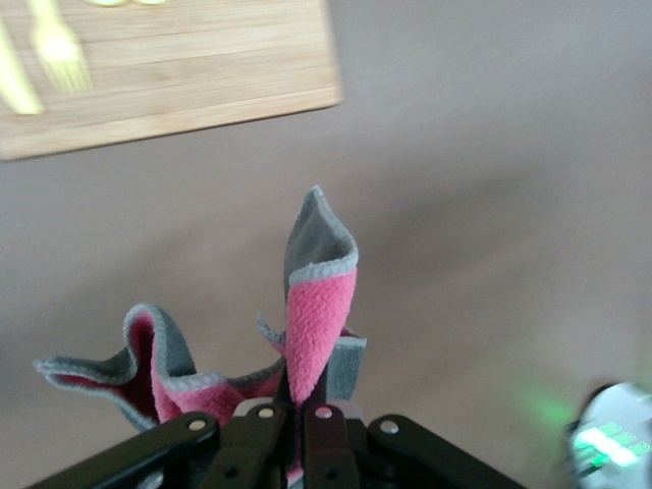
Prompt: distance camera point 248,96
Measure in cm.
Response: 40.8 centimeters

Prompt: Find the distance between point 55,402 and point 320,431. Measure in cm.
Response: 41.0 centimeters

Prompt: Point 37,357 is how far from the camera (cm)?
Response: 38.3 centimeters

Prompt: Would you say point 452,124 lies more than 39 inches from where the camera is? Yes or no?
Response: no

